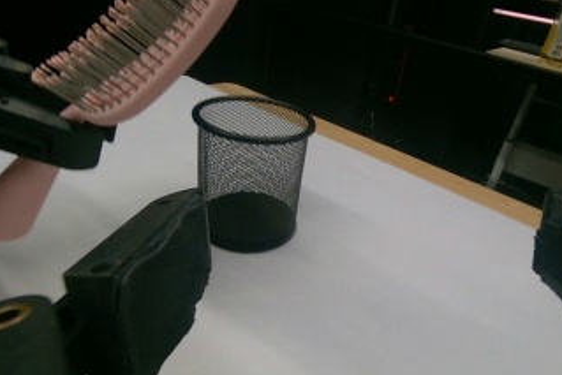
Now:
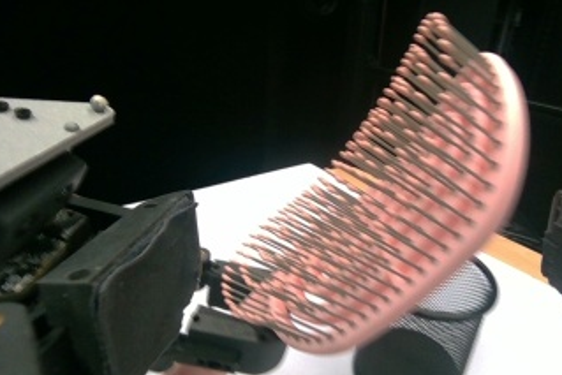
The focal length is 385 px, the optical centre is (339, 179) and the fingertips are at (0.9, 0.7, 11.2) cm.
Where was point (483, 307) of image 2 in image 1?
[301, 134]
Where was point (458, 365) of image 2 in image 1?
[292, 205]
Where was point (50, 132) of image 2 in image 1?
out of view
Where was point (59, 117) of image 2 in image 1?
out of view
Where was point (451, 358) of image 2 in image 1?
[286, 203]
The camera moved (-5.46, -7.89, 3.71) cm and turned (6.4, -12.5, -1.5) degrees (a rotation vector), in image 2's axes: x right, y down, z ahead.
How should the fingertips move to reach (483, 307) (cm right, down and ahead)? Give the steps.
In image 1: (301, 134)
Lens distortion: small
Without the rotation = (301, 134) rotated by (-6.4, 12.5, 1.5) degrees = (386, 177)
Parallax in y = 177 - 307 = -130 px
Pixels from centre = 177 - 179 = -2 px
Depth = (focal length * move down - pixels from centre * move ahead) / parallax = (385 * (-7.89) - (-2) * 3.71) / (-130) = (-3037.65 - (-7.42)) / (-130) = -3030.23 / (-130) = 23.3 cm
Right of the camera = (x - centre x) * depth / focal length = (483 - 339) * 23.3 / 385 = 8.7 cm
Down from the camera = (y - centre y) * depth / focal length = (307 - 179) * 23.3 / 385 = 7.7 cm
Offset = (right, down, depth) - fingertips = (8.7, 7.7, 23.3) - (0.9, 0.7, 11.2) = (7.8, 7.0, 12.1) cm
Between the fingers? no
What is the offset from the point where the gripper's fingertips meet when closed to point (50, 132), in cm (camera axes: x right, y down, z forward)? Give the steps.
In image 1: out of view, so can't triangulate
Estimated depth: about 12.4 cm
Right of the camera = (x - centre x) * depth / focal length = (50 - 339) * 12.4 / 385 = -9.3 cm
Down from the camera = (y - centre y) * depth / focal length = (132 - 179) * 12.4 / 385 = -1.5 cm
Offset = (right, down, depth) - fingertips = (-9.3, -1.5, 12.4) - (0.9, 0.7, 11.2) = (-10.2, -2.2, 1.2) cm
Between the fingers? no
